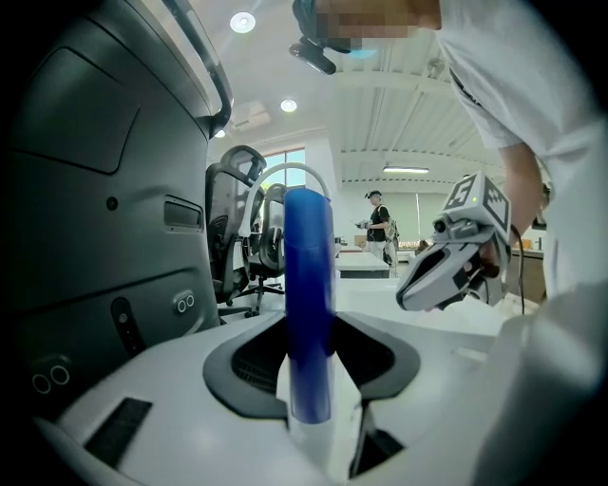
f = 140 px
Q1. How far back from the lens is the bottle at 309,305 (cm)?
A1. 7.9 centimeters, roughly.

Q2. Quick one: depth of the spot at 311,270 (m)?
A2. Maybe 0.079 meters.

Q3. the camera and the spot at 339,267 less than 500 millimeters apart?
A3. no

